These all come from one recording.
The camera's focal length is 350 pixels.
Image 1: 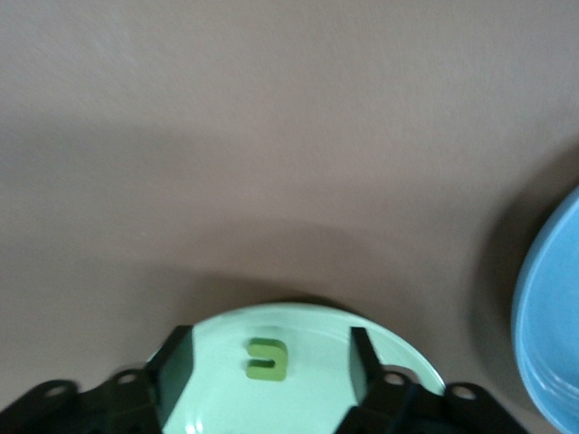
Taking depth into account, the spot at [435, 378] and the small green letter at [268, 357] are 0.092 metres apart.
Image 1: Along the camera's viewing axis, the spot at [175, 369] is 0.131 metres out.
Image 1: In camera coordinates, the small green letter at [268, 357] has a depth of 0.204 metres.
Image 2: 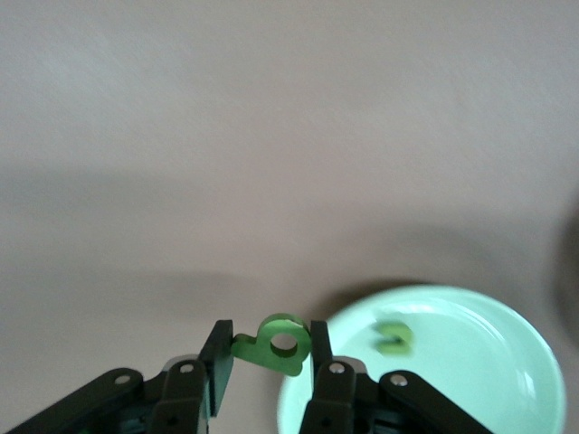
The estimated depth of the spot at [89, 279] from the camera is 0.253 metres.
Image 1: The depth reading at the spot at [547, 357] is 0.206 metres.
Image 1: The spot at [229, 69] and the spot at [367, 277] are 0.134 metres apart.
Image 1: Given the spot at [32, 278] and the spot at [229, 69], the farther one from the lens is the spot at [32, 278].
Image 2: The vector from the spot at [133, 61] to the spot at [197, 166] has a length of 0.078 metres.
